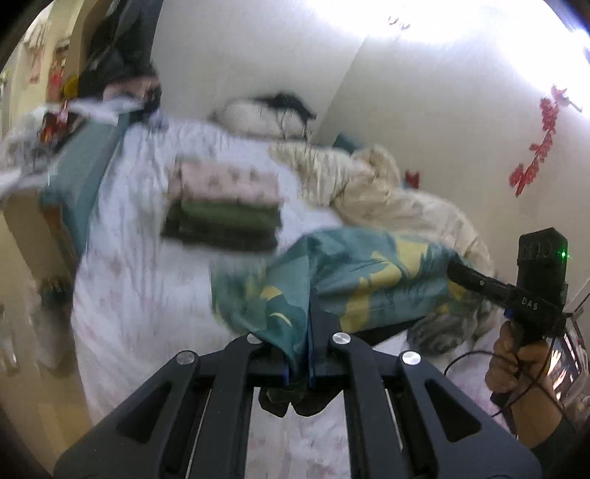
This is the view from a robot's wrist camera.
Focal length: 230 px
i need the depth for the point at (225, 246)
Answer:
The camera is 60.5 centimeters from the point at (225, 246).
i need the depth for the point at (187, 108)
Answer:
The camera is 115.1 centimeters from the point at (187, 108).
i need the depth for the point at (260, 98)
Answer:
The camera is 132.2 centimeters from the point at (260, 98).
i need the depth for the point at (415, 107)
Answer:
The camera is 105.2 centimeters from the point at (415, 107).
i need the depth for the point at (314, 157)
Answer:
The camera is 113.8 centimeters from the point at (314, 157).
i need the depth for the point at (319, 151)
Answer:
The camera is 117.7 centimeters from the point at (319, 151).
